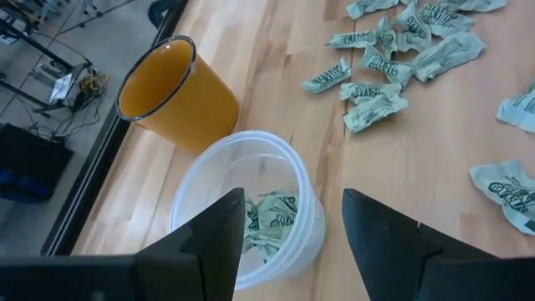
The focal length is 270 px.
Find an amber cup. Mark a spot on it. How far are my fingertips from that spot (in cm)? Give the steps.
Where the fingertips would meet: pixel (295, 200), depth ≈ 11.0 cm
Amber cup: pixel (177, 99), depth ≈ 26.0 cm
Forward = object depth - fingertip depth = 26.0 - 11.0 = 15.0 cm
Right of the fingertips ≈ -9.9 cm
Down from the fingertips ≈ -7.0 cm
Straight-line distance = √(forward² + right² + down²) = √(15.0² + (-9.9)² + (-7.0)²) = 19.3 cm
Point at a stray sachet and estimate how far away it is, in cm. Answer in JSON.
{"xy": [457, 50], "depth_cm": 23.8}
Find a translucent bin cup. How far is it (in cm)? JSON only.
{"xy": [252, 161], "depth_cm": 21.4}
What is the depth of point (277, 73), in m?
0.341
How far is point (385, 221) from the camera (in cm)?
7.5
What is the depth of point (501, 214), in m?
0.179
